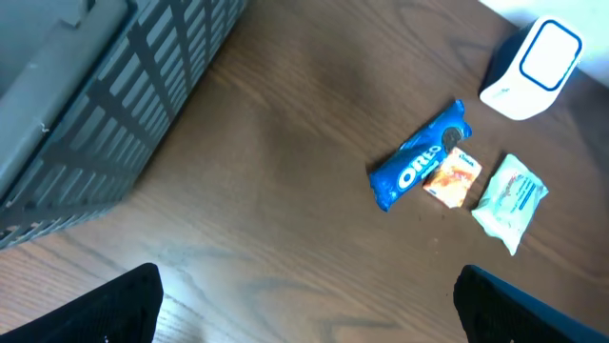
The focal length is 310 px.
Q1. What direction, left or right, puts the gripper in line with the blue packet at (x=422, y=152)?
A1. right

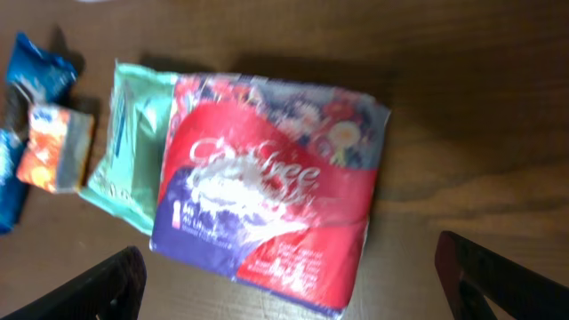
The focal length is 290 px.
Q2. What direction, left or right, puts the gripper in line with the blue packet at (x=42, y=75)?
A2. left

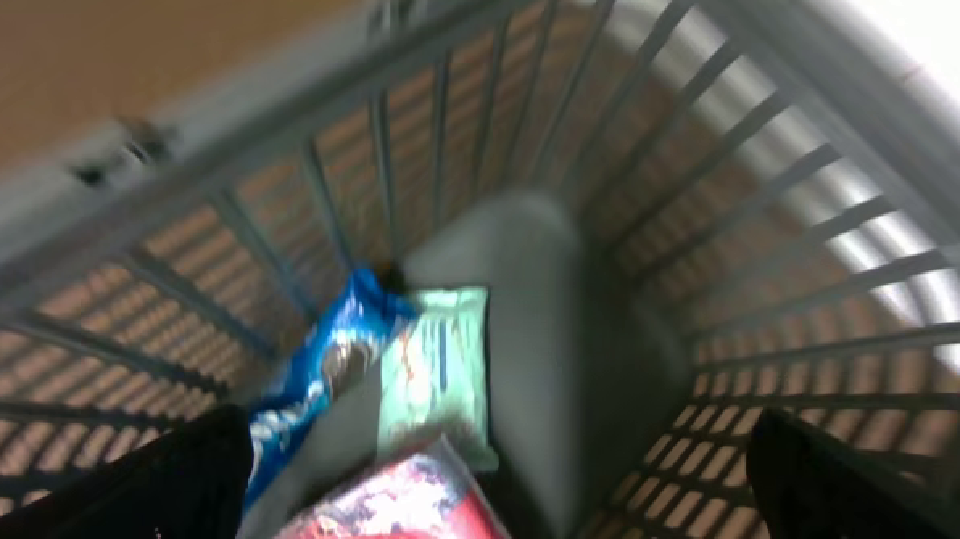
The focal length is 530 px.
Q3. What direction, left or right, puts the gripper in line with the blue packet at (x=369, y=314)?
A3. left

